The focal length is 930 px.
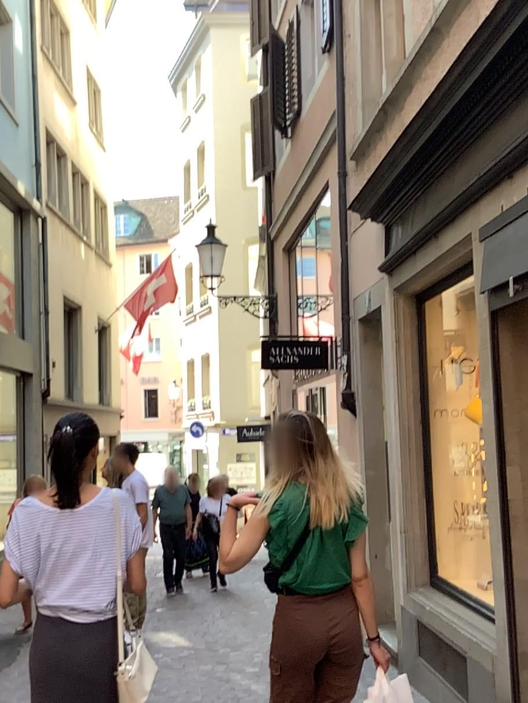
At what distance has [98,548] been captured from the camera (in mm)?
3086

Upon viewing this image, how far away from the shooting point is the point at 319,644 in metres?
3.28

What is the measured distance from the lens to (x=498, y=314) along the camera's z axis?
14.8ft

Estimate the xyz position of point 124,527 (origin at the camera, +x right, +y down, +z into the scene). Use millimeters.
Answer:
(-472, 596, 3110)

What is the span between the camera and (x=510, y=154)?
12.9 ft

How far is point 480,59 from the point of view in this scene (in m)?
3.92

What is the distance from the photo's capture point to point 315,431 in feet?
10.8

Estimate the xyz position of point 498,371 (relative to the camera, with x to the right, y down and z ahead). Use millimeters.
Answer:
(1144, 97, 4541)

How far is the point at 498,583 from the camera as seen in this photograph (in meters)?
4.49

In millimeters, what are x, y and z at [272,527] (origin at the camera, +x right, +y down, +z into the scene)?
(29, 626, 3275)

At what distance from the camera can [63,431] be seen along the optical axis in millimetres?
3012

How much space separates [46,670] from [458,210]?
311 cm

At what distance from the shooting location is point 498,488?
449 centimetres
